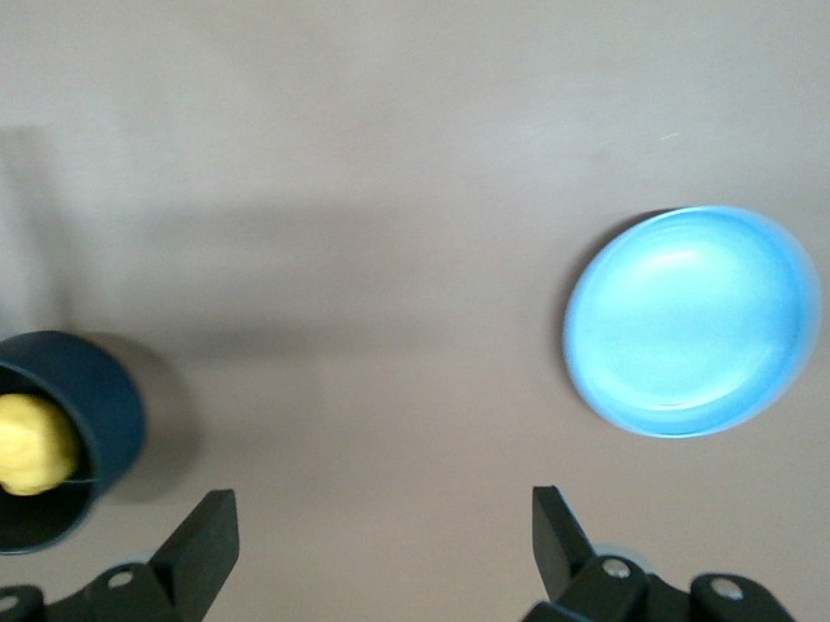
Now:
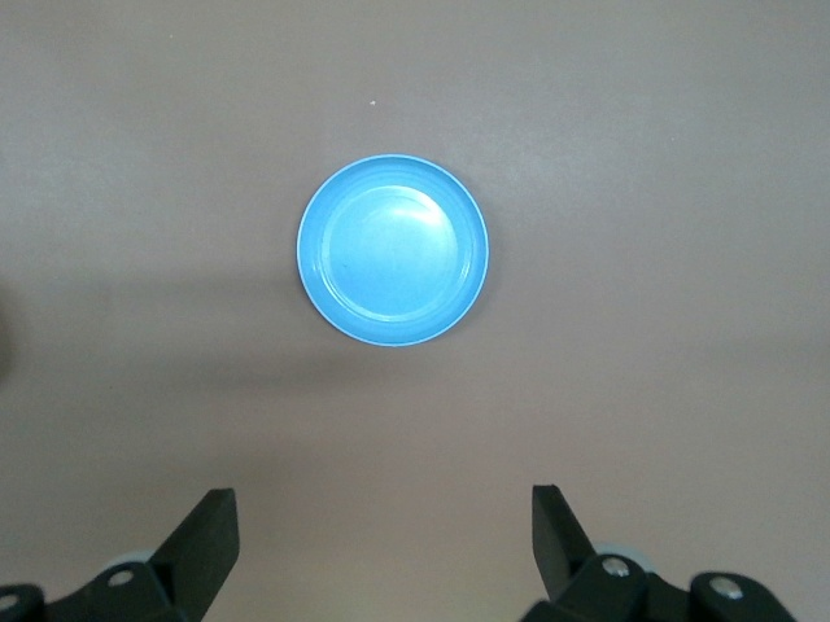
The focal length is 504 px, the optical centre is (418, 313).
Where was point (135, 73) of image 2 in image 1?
[365, 103]
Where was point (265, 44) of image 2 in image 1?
[536, 63]
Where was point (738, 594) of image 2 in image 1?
on the gripper
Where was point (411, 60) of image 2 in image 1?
[727, 81]
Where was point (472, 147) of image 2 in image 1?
[792, 193]
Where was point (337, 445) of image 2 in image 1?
hidden
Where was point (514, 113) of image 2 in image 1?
out of view
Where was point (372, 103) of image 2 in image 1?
[669, 138]
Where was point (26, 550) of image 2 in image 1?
out of view
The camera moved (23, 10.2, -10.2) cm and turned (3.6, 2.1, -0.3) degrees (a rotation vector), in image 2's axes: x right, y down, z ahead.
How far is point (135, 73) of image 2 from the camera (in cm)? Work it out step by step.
In image 1: (365, 103)
Lens distortion: small
Corrected for the turn = (365, 103) rotated by (-3.6, -2.1, 0.3) degrees = (349, 138)
Parallax in x = 349 - 135 = 214 px
Pixels from centre = 349 - 418 = -69 px
Depth = (focal length * move right - pixels from centre * move ahead) / parallax = (504 * 23 - (-69) * (-10.2)) / 214 = (11592 - 703.8) / 214 = 10888.2 / 214 = 50.9 cm
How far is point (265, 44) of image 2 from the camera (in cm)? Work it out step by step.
In image 1: (536, 63)
Lens distortion: small
Corrected for the turn = (536, 63) rotated by (-3.6, -2.1, 0.3) degrees = (515, 104)
Parallax in x = 515 - 265 = 250 px
Pixels from centre = 515 - 418 = 97 px
Depth = (focal length * move right - pixels from centre * move ahead) / parallax = (504 * 23 - 97 * (-10.2)) / 250 = (11592 - (-989.4)) / 250 = 12581.4 / 250 = 50.3 cm
